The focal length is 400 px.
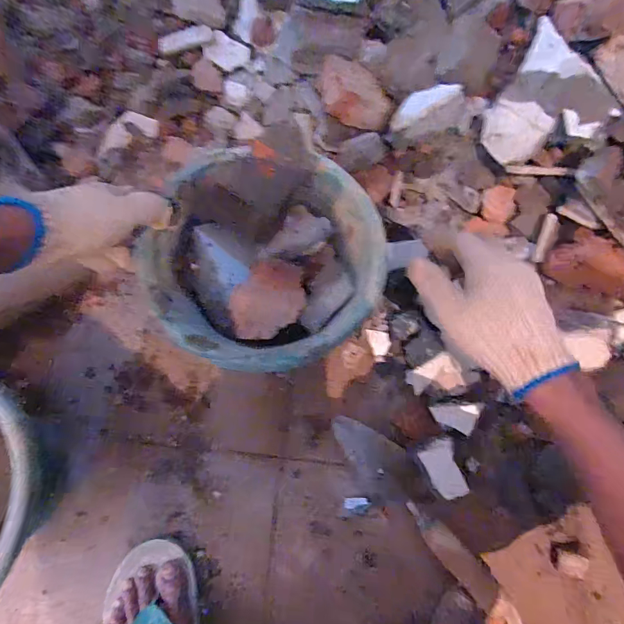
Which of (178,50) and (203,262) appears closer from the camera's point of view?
(203,262)

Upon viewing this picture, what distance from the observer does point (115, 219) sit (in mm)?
350

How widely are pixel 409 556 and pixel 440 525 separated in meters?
0.055

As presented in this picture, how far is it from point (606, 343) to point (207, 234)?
1.691ft

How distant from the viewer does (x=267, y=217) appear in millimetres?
472

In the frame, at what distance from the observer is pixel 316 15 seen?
0.567m

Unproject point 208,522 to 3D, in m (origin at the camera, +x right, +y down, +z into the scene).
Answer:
(-0.133, 0.271, 0.514)

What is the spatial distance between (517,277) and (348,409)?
311mm

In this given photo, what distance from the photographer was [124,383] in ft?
1.850

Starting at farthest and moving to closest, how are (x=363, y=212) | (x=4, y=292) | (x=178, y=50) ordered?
(x=178, y=50)
(x=4, y=292)
(x=363, y=212)

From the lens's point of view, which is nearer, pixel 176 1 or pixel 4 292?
pixel 4 292

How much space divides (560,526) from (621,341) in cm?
25.5

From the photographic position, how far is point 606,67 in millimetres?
463

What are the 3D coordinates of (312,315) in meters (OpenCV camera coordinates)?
(0.000, 0.004, 0.463)

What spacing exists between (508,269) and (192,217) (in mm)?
338

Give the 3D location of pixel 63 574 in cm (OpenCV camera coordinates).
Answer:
(-30.3, 32.0, 48.8)

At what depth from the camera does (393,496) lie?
20.53 inches

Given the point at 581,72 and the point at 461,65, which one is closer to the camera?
the point at 581,72

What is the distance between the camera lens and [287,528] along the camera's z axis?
52.1 cm

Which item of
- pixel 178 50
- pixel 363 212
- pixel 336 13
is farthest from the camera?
pixel 178 50

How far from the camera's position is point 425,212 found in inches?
23.49

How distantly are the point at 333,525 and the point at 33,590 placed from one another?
369mm

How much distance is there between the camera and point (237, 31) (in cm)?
64.9
